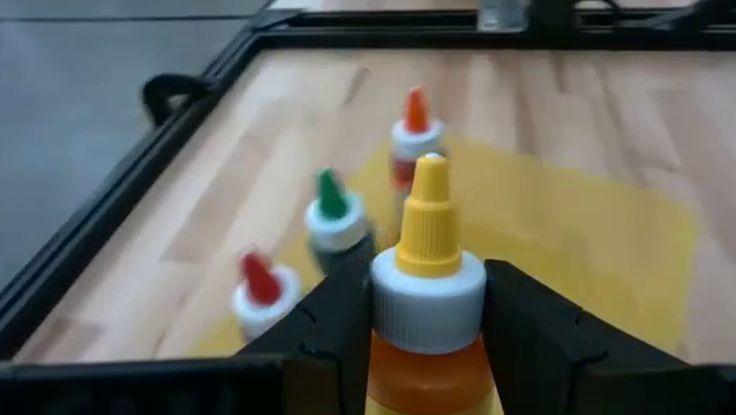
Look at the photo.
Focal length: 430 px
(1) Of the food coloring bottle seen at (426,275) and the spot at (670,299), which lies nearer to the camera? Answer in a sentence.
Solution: Of the food coloring bottle seen at (426,275) and the spot at (670,299), the camera is closer to the food coloring bottle seen at (426,275).
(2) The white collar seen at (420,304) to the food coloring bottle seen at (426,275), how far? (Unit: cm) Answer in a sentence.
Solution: The food coloring bottle seen at (426,275) lies at a distance from the white collar seen at (420,304) of about 0.6 centimeters.
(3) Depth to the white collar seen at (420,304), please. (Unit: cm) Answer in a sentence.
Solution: The white collar seen at (420,304) has a depth from the camera of 8.7 centimeters.
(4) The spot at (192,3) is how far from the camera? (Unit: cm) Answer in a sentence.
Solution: The distance from the camera to the spot at (192,3) is 303.8 centimeters.
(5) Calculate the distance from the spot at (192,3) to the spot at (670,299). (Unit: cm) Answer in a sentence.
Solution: The segment joining the spot at (192,3) and the spot at (670,299) has a length of 345.3 centimeters.
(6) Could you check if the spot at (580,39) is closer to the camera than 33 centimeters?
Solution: No.
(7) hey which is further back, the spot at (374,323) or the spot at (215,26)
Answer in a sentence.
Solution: Seen from the camera, of the spot at (374,323) and the spot at (215,26) the further one is the spot at (215,26).
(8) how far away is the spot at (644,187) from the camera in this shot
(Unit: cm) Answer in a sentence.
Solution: From the lens, the spot at (644,187) is about 32.1 centimeters away.
